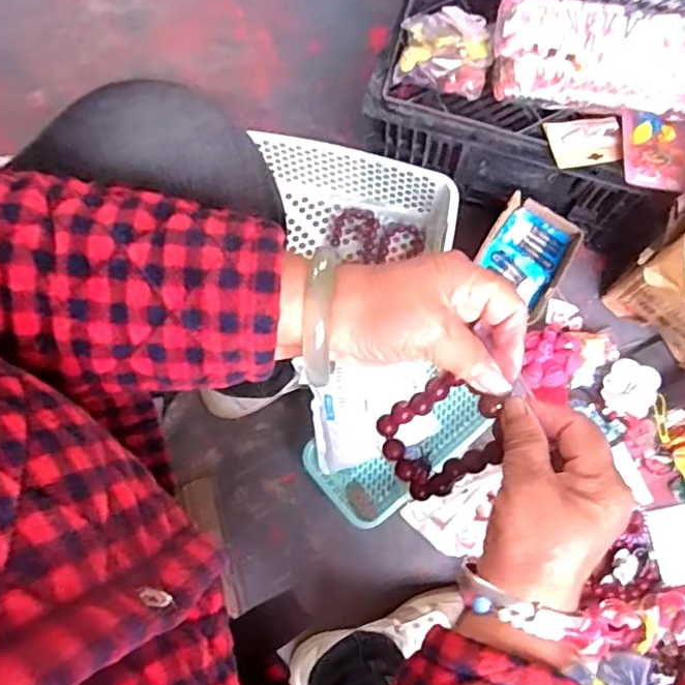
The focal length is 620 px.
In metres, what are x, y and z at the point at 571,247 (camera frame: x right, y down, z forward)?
(0.282, -0.116, 0.732)

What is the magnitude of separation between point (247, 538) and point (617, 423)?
0.500m

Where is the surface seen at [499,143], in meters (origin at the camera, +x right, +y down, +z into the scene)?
(0.179, -0.224, 0.691)

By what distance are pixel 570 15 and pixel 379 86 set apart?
215 millimetres

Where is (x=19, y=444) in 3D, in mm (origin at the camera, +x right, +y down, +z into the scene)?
(-114, 37, 235)

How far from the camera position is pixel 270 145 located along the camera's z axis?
2.641ft

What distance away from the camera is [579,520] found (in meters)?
0.268

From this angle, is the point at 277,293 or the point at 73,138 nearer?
the point at 277,293

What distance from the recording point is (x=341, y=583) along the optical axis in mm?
754

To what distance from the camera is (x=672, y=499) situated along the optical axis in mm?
753

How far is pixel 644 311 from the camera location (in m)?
0.760

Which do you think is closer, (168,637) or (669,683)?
(168,637)

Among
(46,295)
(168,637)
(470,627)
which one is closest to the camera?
(168,637)

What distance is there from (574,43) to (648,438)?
477mm

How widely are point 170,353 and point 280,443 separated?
1.663 ft

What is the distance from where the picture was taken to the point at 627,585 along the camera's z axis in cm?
72.0

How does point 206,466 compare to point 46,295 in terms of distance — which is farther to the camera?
point 206,466

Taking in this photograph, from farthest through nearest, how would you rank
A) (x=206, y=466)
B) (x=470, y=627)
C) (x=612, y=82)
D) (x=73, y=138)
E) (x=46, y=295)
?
(x=206, y=466), (x=612, y=82), (x=73, y=138), (x=46, y=295), (x=470, y=627)

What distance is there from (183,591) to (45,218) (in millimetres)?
185

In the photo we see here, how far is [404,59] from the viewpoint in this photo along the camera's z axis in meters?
0.670

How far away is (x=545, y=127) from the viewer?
67.6 centimetres

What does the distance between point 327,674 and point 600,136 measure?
658 millimetres

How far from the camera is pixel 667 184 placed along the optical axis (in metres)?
0.634
